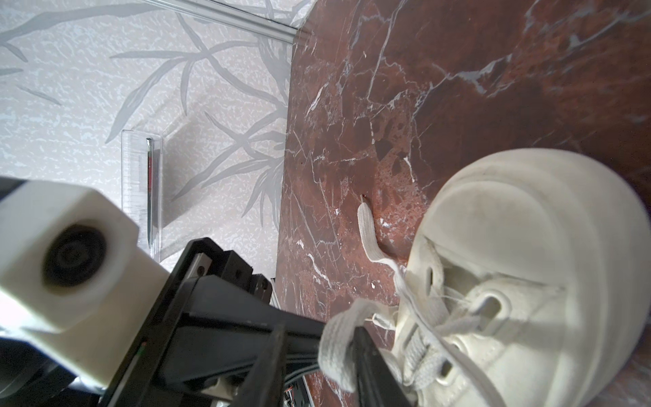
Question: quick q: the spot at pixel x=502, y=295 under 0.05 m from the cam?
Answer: No

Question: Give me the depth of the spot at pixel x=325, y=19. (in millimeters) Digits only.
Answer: 419

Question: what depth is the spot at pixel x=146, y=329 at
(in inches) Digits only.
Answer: 4.5

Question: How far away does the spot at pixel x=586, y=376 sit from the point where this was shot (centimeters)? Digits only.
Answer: 8.8

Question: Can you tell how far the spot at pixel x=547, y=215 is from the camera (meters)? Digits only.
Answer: 0.088

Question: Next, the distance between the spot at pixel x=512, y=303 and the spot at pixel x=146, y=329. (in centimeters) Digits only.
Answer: 17.0

